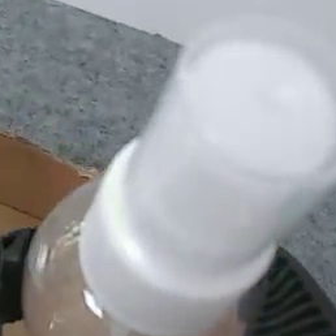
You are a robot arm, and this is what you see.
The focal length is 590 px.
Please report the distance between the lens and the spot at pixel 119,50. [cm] 44.5 cm
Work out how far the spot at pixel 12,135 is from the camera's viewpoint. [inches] 11.6 in
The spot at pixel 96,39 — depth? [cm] 44.3 cm
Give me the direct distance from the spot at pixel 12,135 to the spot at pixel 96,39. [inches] 6.7 in
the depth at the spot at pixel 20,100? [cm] 38.7 cm
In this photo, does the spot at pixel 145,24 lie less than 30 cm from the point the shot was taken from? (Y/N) N
